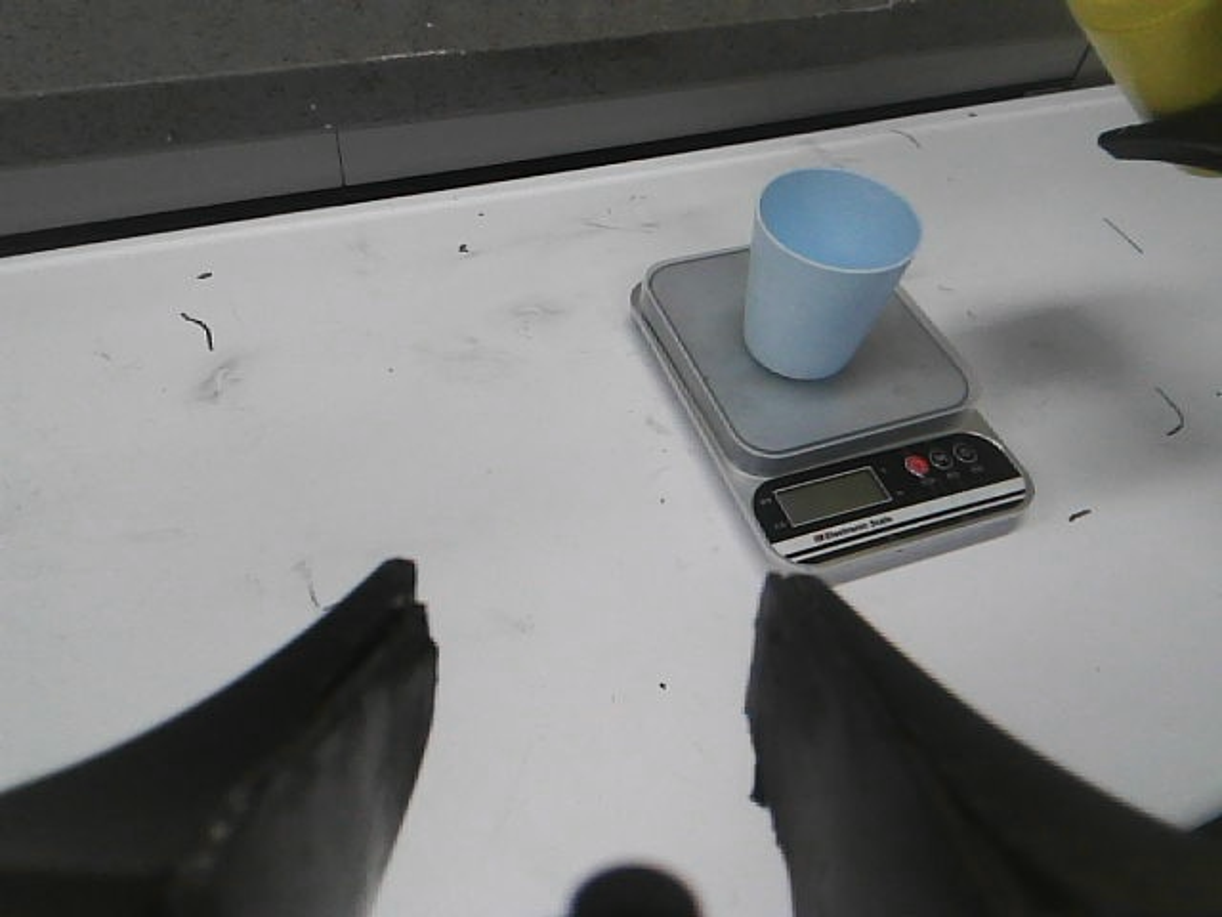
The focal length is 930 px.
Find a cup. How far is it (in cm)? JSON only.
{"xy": [833, 239], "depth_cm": 45.8}
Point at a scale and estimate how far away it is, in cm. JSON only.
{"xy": [867, 469], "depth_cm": 45.7}
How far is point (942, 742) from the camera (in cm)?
7.9
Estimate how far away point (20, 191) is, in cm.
51.4
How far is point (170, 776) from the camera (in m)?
0.070
